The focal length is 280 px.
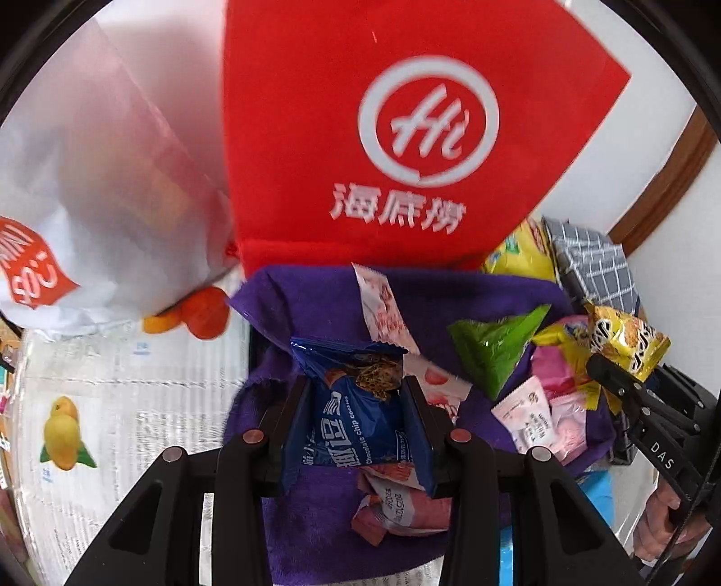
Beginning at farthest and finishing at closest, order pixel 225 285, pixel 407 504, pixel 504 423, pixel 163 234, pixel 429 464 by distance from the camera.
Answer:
pixel 225 285 → pixel 504 423 → pixel 163 234 → pixel 407 504 → pixel 429 464

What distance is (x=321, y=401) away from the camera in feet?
0.345

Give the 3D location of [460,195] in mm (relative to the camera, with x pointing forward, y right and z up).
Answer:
(167, 72, 81)

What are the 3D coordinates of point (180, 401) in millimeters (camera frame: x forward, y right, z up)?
(161, -124, -62)

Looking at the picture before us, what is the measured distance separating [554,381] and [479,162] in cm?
19.4

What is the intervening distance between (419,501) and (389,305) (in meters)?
0.125

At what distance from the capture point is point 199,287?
207 millimetres

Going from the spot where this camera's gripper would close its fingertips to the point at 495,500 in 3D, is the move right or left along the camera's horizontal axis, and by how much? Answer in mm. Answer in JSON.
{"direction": "right", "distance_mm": 33}

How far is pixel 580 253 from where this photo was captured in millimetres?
292

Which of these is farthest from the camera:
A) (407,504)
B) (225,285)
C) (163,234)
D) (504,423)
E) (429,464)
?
(225,285)

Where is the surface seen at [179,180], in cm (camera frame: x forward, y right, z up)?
(14.3, -11.9, 9.0)

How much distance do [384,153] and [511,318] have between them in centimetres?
15.3

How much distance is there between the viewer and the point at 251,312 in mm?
171

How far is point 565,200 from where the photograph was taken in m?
0.312

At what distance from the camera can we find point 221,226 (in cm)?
20.5

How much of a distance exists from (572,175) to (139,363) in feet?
1.796

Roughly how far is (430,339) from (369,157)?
0.494 ft

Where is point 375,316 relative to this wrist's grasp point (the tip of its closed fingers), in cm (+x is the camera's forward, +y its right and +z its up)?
(4.6, 1.3, 3.3)

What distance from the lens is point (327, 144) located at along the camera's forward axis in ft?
0.424

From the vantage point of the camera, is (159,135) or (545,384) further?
(545,384)

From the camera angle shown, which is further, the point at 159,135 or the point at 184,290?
the point at 184,290

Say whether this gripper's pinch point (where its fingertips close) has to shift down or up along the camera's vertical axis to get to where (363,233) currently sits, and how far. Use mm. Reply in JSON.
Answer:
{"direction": "up", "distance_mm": 93}

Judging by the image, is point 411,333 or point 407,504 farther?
point 411,333

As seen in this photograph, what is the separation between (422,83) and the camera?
0.098 meters

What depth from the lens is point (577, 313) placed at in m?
0.256

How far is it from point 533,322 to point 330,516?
0.200 meters

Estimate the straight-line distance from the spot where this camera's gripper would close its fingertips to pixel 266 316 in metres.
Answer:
0.082
